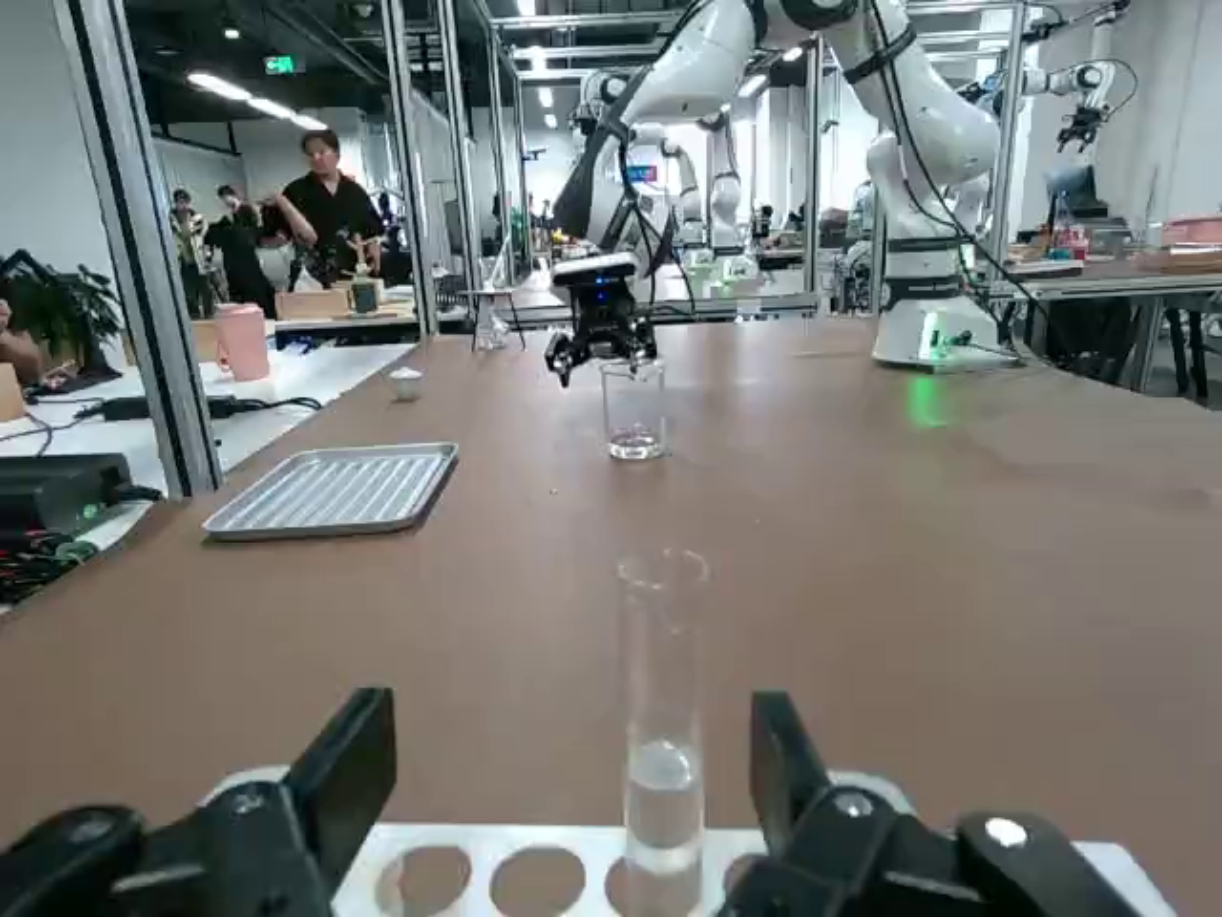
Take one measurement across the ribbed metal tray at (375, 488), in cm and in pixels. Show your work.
Actual span ≈ 20.5 cm
Opposite edges: (233, 498), (443, 484)
Span in pixels = sqrt((443 - 233)^2 + (498 - 484)^2) = 210 px
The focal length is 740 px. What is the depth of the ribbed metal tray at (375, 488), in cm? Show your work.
Distance = focal length * actual span / span in pixels = 740 * 20.5 / 210 = 72.2 cm
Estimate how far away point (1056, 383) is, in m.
1.085
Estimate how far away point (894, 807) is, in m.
0.100
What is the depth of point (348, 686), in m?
0.430
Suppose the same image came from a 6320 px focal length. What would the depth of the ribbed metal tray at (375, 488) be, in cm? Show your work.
Distance = focal length * actual span / span in pixels = 6320 * 20.5 / 210 = 617.0 cm
